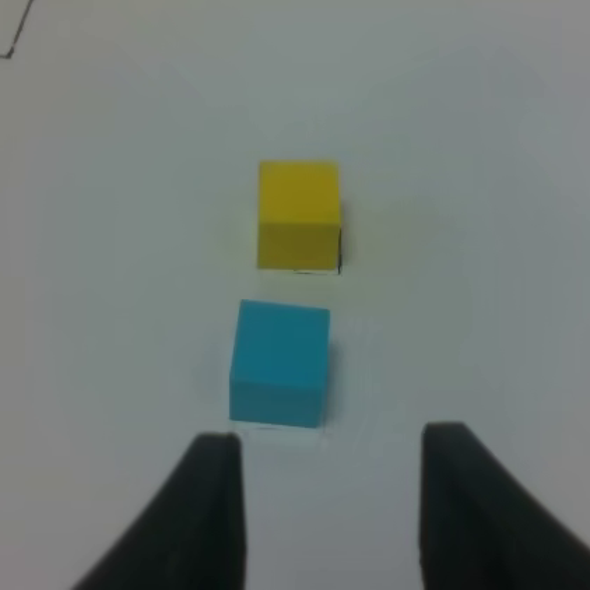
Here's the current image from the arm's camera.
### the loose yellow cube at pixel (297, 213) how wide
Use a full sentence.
To grasp the loose yellow cube at pixel (297, 213), the gripper must open about 1.6 in.

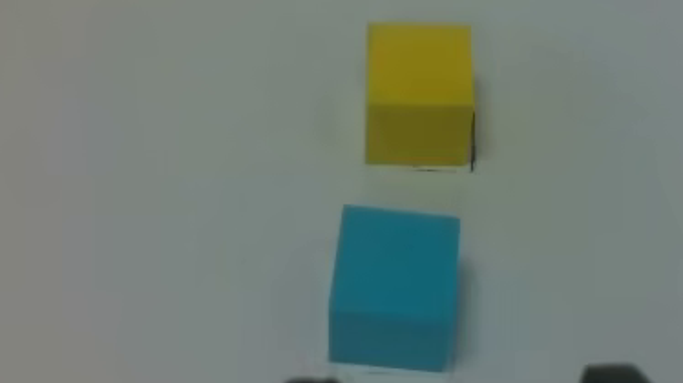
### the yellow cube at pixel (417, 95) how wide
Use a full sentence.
To grasp the yellow cube at pixel (417, 95), the gripper must open about 1.6 in.

